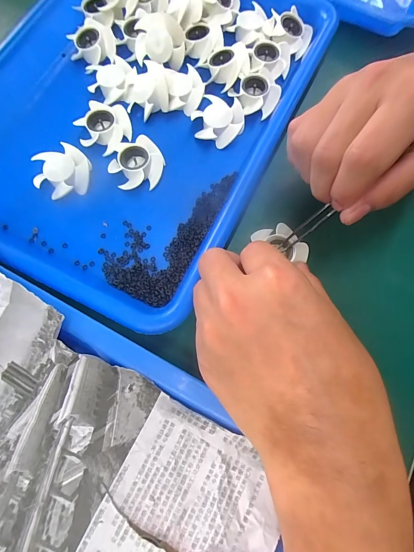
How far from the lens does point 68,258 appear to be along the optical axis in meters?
0.240

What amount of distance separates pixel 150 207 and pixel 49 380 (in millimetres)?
143

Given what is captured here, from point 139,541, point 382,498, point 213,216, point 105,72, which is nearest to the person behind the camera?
point 382,498

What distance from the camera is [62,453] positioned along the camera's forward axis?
18.3 cm

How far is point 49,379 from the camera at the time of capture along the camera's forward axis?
0.638 ft

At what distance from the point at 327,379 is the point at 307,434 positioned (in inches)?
0.92

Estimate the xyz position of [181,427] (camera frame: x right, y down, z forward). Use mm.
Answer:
(-15, 92, 186)

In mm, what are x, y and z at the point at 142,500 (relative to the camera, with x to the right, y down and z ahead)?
(-37, 129, 177)

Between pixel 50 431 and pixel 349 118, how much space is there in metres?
0.250

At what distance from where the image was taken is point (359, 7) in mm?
268

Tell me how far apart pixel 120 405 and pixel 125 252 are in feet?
0.361

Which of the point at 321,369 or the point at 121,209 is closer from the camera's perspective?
the point at 321,369

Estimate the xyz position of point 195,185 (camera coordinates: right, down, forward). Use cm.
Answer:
(-0.9, -7.6, 25.3)

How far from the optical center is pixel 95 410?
7.52 inches

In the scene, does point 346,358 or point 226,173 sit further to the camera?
point 226,173

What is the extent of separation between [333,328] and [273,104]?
21.3 cm

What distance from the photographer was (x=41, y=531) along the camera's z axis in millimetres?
173

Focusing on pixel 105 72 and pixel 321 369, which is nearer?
pixel 321 369

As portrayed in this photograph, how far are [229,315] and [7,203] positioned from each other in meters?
0.221

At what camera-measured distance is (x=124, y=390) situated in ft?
0.634

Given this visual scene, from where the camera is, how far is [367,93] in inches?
6.12

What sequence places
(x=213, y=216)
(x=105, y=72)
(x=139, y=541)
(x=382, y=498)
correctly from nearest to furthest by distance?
(x=382, y=498), (x=139, y=541), (x=213, y=216), (x=105, y=72)

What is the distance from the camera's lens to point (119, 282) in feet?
0.761
